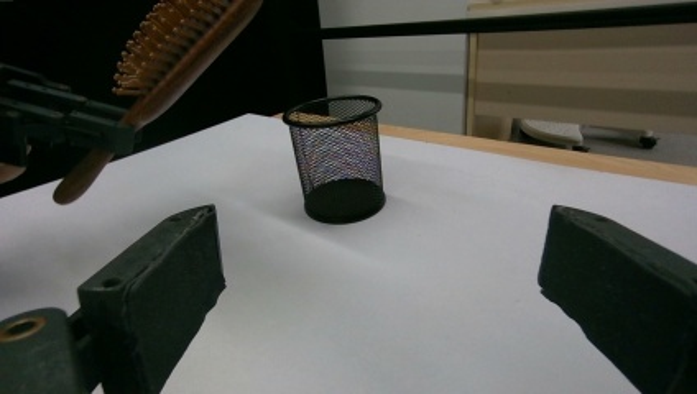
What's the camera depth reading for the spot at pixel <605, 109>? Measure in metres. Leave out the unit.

1.192

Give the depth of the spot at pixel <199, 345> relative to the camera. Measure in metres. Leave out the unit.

0.224

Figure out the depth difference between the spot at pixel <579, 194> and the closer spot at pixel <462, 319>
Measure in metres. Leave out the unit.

0.110

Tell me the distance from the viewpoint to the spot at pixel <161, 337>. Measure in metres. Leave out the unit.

0.067

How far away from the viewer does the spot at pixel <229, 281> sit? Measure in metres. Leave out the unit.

0.277

